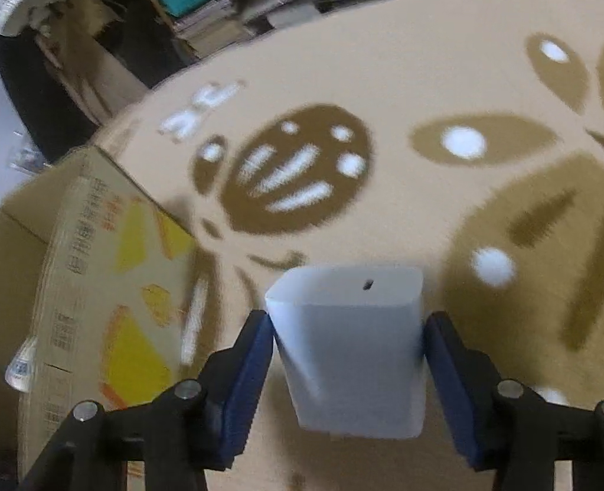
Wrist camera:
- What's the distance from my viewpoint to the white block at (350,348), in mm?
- 111 millimetres.
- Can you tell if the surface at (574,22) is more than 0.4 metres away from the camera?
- No.
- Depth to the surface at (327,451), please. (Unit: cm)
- 15.6 centimetres.
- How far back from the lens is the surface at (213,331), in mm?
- 218 millimetres.
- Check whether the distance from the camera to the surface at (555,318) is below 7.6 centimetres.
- No.
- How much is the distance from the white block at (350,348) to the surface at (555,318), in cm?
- 10.5 centimetres.
